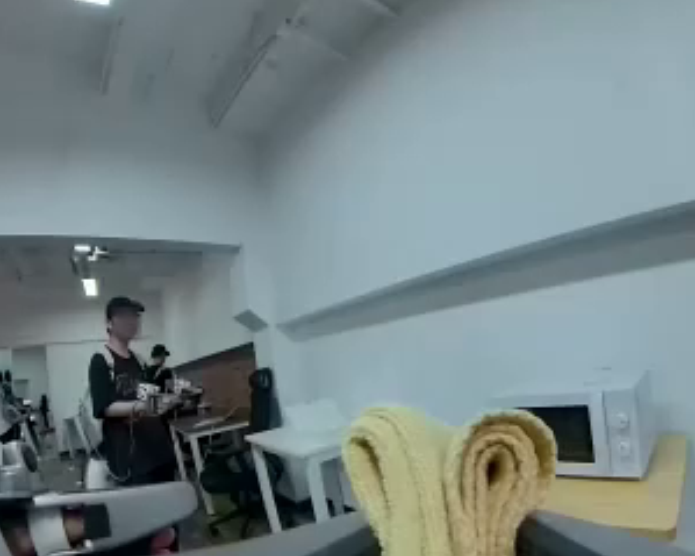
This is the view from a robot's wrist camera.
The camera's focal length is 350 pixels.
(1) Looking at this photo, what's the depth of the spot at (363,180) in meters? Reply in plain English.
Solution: I'd estimate 2.0 m.
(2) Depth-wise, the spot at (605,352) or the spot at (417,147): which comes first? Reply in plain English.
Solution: The spot at (605,352), I think.
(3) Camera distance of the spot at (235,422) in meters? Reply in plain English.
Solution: Depth: 3.1 m.
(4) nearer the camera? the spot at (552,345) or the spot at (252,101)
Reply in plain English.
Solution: The nearer one is the spot at (552,345).
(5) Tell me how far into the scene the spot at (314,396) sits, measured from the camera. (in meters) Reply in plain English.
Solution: It's 2.7 m away.
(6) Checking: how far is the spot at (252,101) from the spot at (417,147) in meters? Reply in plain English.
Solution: Roughly 1.8 m in a straight line.
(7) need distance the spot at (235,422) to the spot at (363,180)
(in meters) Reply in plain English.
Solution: Roughly 2.4 m.
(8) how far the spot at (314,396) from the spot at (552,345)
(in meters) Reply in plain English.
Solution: Roughly 1.9 m in a straight line.
